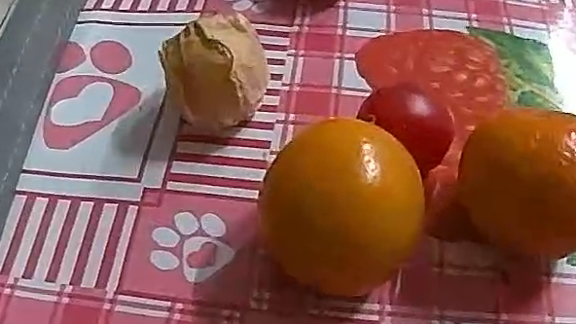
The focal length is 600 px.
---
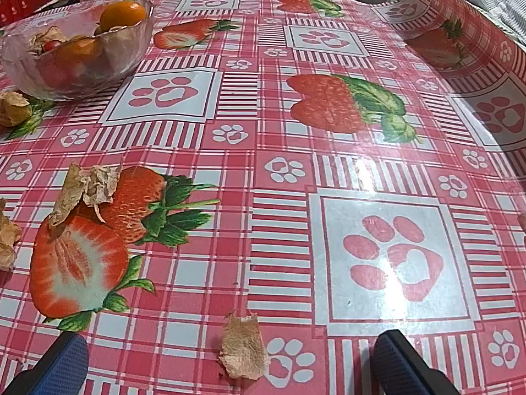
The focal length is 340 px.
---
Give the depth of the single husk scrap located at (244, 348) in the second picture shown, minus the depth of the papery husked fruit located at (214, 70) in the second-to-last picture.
-0.026 m
